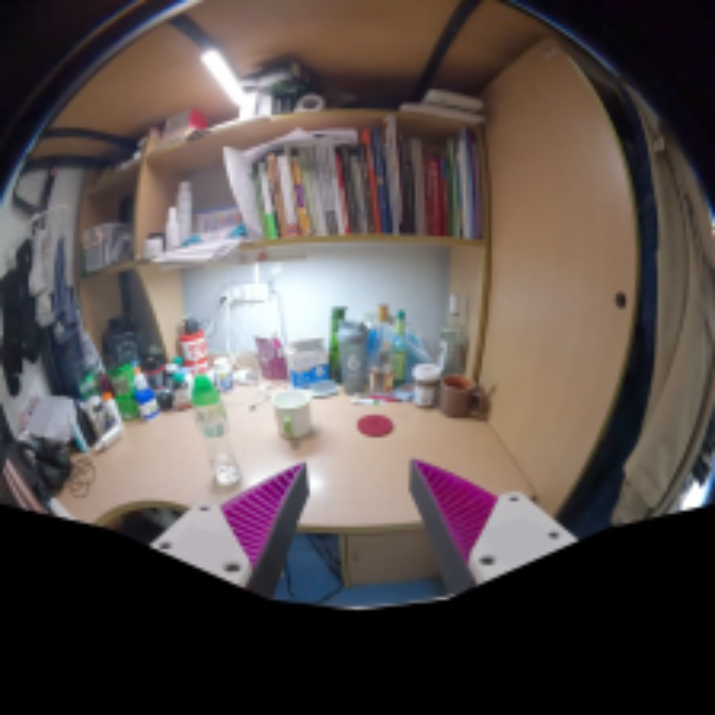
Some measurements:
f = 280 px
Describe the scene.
A gripper with two magenta-ridged fingers faces a light wooden desk. On the desk are cups, a clear bottle, a red disc and many bottles and containers along the back. Above it, a wooden shelf holds a row of books under a bright light.

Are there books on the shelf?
Yes, a row of books stands on the shelf.

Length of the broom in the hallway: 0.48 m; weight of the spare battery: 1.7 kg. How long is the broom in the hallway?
0.48 m

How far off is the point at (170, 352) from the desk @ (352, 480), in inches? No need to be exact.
about 30 in

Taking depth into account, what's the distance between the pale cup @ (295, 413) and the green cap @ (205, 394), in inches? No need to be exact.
about 9 in

